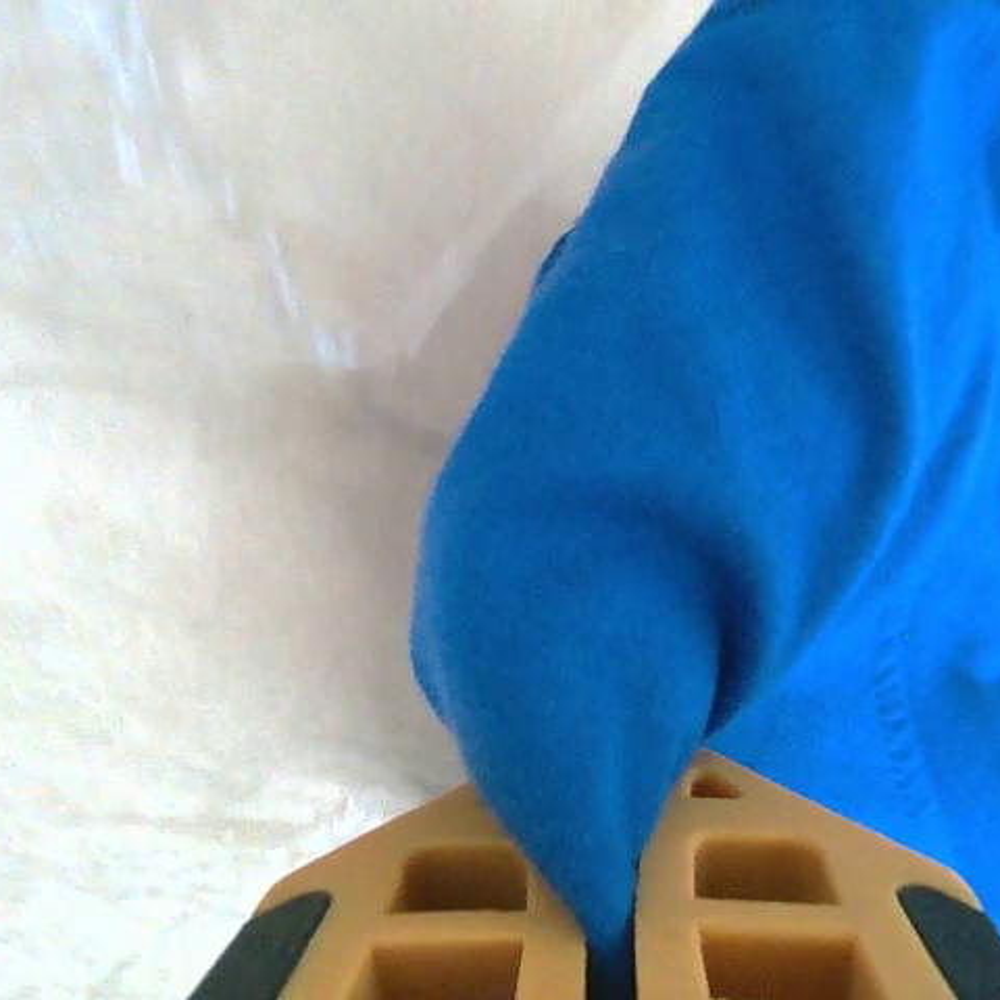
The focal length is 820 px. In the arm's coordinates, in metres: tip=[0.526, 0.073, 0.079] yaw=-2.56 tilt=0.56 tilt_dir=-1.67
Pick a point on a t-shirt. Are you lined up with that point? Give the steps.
T-shirt: pixel (773, 419)
Where the gripper would land: (492, 676)
Offset right in the image ≈ 0.015 m
Offset up in the image ≈ 0.043 m
Image right, in the arm's axes = (cos(yaw), sin(yaw)) = (cos(-2.56), sin(-2.56)) = (-0.836, -0.549)
Image up, in the arm's axes = (-sin(yaw), cos(yaw)) = (0.549, -0.836)
Move = offset right × image right + offset up × image up = 0.015 × (-0.836, -0.549) + 0.043 × (0.549, -0.836) = (0.011, -0.044) m
New position = tip + move = (0.526, 0.073) + (0.011, -0.044) = (0.537, 0.029) m
Distance to move = √(0.011² + (-0.044)²) = 0.045 m
Lined up (within 0.02 m)? 0.045 ≥ 0.02, so no
